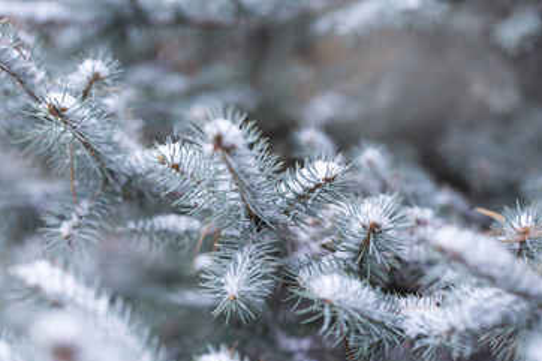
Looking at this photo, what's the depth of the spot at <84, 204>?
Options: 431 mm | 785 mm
431 mm
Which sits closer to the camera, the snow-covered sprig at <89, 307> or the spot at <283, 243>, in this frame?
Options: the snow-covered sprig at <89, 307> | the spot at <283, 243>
the snow-covered sprig at <89, 307>
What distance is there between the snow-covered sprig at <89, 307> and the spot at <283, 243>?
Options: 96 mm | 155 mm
155 mm
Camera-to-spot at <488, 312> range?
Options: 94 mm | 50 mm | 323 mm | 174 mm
323 mm
